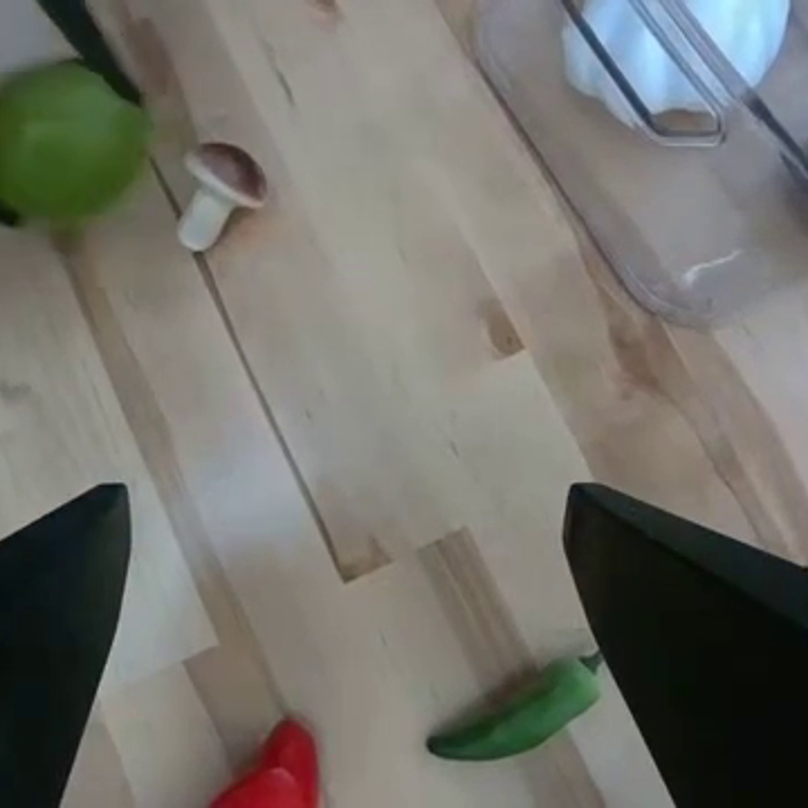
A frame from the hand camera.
### Along the gripper's axis, how far is the green chili @ (521, 708) ahead of the jaws?
about 7.2 centimeters

### Along the gripper's axis, how far is the small mushroom @ (218, 185) ahead of the jaws?
about 14.8 centimeters

### The gripper needs to line up with the green chili @ (521, 708); what side-to-side move does that take?
right 5.5 centimeters

### Estimate the left/right move needed to align the gripper with the small mushroom @ (218, 185).
left 3.6 centimeters

